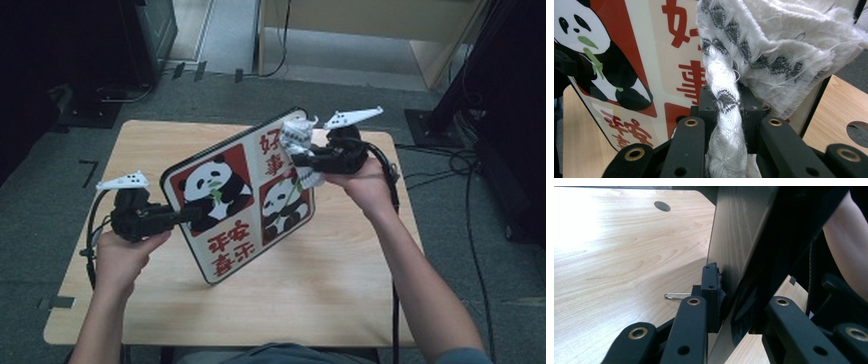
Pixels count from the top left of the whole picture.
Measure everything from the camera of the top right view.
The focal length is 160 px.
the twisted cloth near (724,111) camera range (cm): 7.6
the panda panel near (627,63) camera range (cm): 16.4
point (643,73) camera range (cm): 16.4
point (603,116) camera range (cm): 25.4
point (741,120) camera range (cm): 7.6
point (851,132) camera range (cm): 28.6
